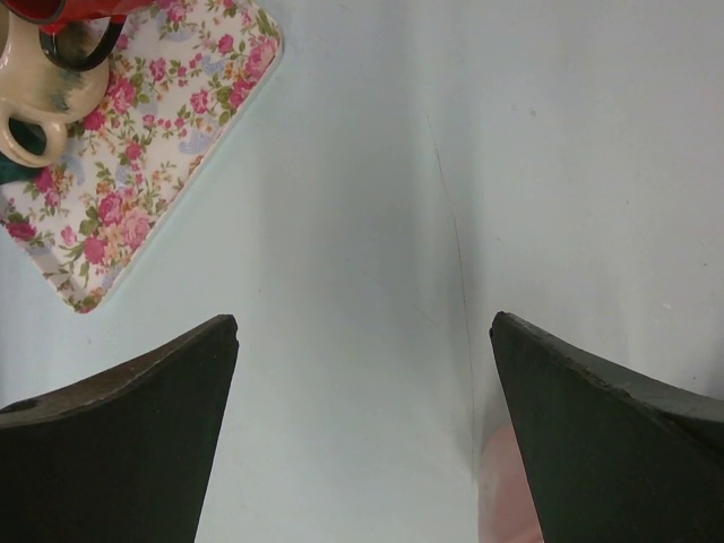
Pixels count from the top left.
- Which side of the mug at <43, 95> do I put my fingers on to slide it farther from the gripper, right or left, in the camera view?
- right
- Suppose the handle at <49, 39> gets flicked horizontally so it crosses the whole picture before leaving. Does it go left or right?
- right
